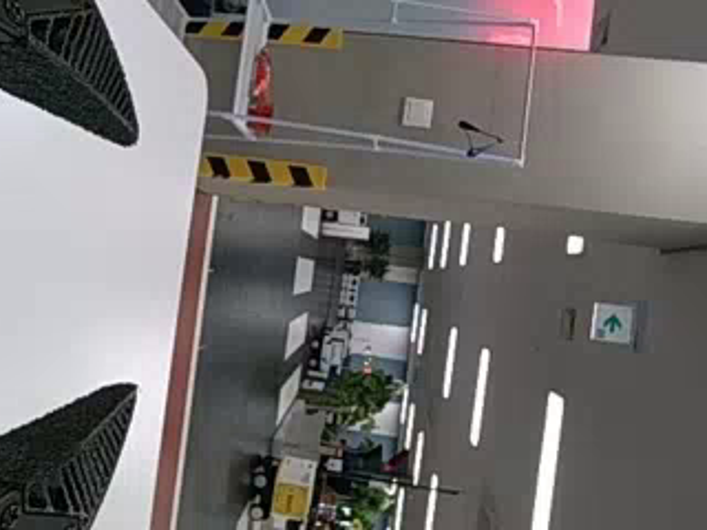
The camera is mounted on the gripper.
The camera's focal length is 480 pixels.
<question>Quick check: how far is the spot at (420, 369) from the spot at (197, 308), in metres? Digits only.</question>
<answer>7.44</answer>
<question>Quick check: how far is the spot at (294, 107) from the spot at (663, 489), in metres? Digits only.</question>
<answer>2.70</answer>
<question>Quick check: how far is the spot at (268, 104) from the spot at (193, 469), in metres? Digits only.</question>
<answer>2.62</answer>
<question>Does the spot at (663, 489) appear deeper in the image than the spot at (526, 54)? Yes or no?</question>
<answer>yes</answer>
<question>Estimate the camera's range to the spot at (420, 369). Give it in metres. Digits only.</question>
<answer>9.80</answer>
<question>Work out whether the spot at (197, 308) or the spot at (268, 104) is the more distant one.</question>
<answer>spot at (197, 308)</answer>
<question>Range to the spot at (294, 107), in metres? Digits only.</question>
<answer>2.10</answer>
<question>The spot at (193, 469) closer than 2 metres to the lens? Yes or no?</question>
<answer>no</answer>
